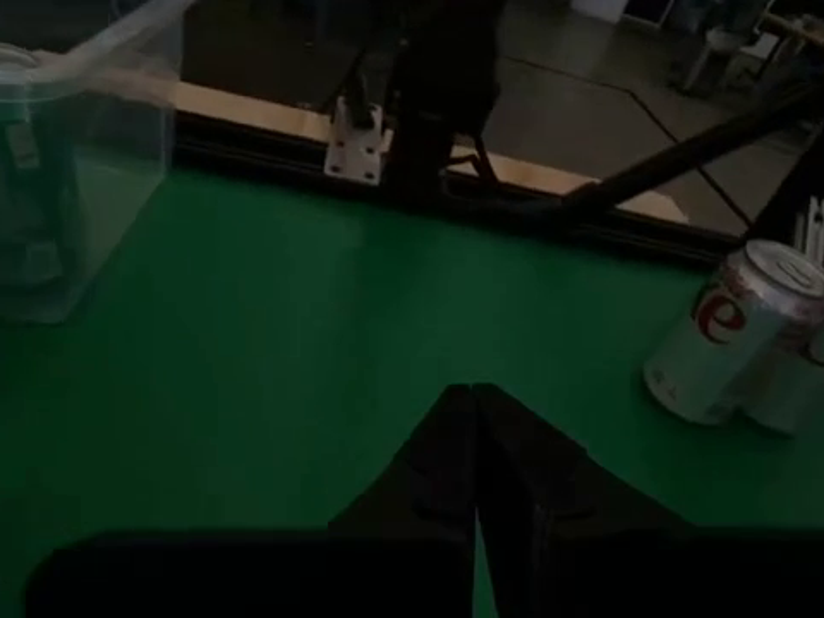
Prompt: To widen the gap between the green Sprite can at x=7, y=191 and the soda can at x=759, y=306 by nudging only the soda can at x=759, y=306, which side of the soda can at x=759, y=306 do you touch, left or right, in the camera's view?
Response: left

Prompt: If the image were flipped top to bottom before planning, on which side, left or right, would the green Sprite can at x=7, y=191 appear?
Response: left

